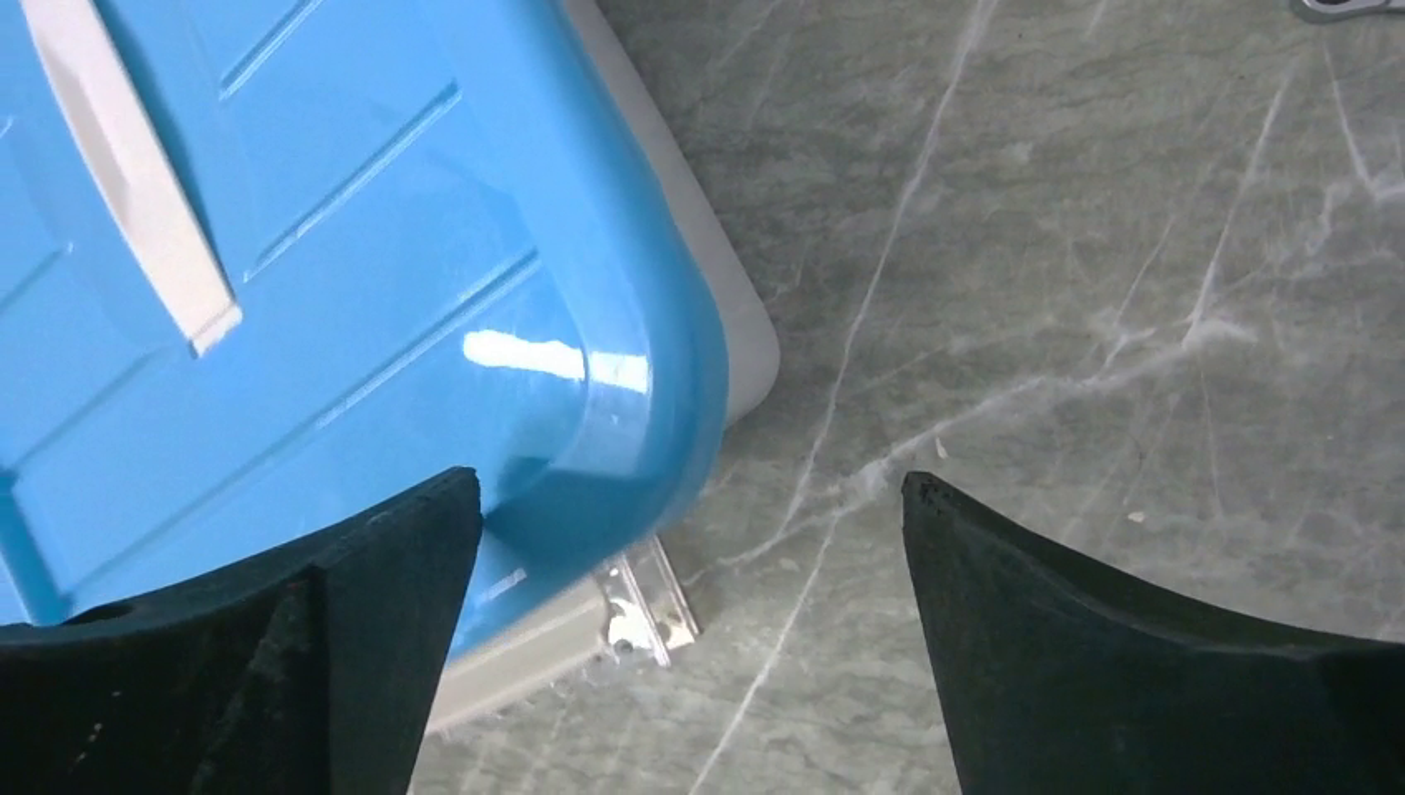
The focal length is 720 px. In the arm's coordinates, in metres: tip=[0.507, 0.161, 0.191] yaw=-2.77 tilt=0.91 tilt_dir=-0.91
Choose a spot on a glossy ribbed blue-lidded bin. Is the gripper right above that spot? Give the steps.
Glossy ribbed blue-lidded bin: at (481, 330)
Where the gripper would land: (687, 484)
Offset right in the picture ~ -0.044 m
Offset up in the picture ~ 0.032 m
Picture right, in the arm's axes = (cos(yaw), sin(yaw)) = (cos(-2.77), sin(-2.77)) = (-0.932, -0.363)
Picture up, in the arm's axes = (-sin(yaw), cos(yaw)) = (0.363, -0.932)
Move = offset right * picture right + offset up * picture up = -0.044 * (-0.932, -0.363) + 0.032 * (0.363, -0.932) = (0.053, -0.014) m
Goal = tip + move = (0.507, 0.161) + (0.053, -0.014) = (0.560, 0.147) m
Distance to move = sqrt(0.053**2 + (-0.014)**2) = 0.055 m
Lined up (within 0.02 m)? 0.055 >= 0.02, so no
